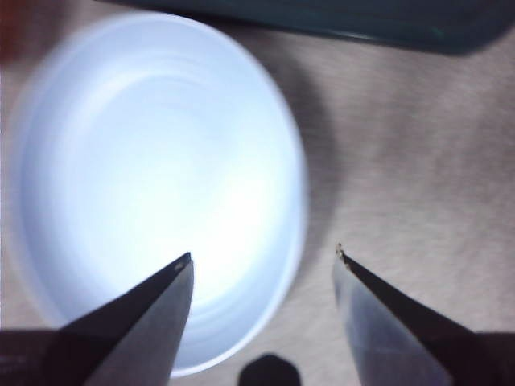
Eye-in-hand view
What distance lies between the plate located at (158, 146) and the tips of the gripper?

~5.4in

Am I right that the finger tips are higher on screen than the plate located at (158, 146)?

no

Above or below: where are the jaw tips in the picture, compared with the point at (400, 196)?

below

